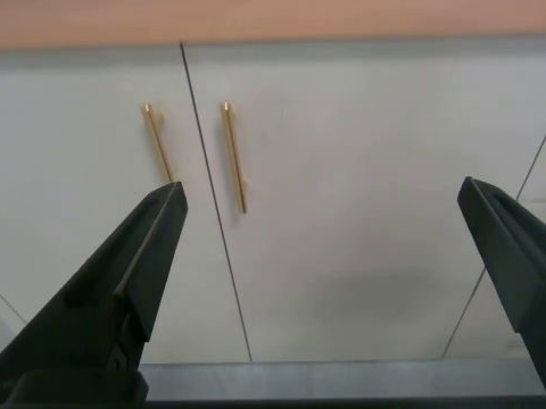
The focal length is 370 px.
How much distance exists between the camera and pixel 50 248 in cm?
58.2

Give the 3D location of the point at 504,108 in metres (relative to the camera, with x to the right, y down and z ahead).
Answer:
(0.252, -0.105, 0.384)

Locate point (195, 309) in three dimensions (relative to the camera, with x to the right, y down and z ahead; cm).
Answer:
(-14.1, 19.2, 68.3)

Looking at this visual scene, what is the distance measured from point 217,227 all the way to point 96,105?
217mm

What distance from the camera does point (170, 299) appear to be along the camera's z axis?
26.12 inches

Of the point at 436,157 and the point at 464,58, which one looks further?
the point at 436,157

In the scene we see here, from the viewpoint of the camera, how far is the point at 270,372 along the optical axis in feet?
2.987

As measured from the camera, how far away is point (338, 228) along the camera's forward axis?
521 mm

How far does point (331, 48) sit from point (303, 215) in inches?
8.88

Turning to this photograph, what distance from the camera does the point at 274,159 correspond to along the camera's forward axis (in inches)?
17.49

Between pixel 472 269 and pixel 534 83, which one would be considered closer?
pixel 534 83

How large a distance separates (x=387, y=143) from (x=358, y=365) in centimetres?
66.7

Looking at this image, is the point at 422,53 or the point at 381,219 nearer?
the point at 422,53

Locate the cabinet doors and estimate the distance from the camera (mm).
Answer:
[332,169], 449 mm

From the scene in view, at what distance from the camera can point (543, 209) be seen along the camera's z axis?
1.577 ft

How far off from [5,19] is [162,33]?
149mm

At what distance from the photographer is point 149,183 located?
48.1cm

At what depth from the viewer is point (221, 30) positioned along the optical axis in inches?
13.43
